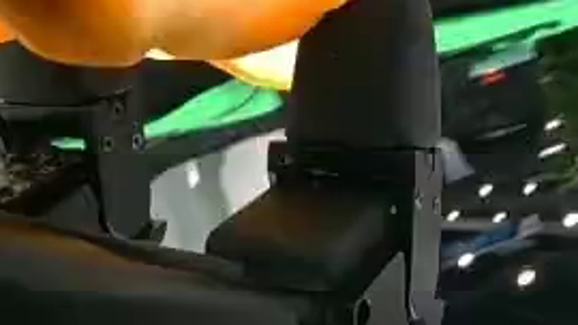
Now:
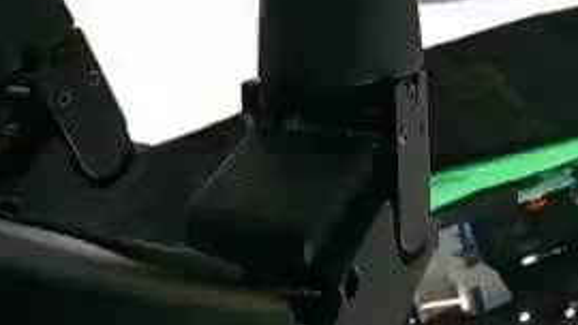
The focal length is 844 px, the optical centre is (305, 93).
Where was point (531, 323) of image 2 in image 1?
[490, 197]
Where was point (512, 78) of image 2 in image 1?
out of view
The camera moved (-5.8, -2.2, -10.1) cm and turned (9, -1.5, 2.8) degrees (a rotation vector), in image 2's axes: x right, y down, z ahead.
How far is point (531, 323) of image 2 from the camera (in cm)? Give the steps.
Match in image 1: (490, 197)
Lens distortion: small
With the camera's turn undone = (490, 197) rotated by (-9, 1.5, -2.8) degrees = (528, 326)
Disparity in x = 528 - 531 = -3 px, too small to triangulate
Depth ≈ 469.8 cm
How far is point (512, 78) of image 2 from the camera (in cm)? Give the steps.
Match in image 1: out of view, so can't triangulate
Depth ≈ 101.4 cm
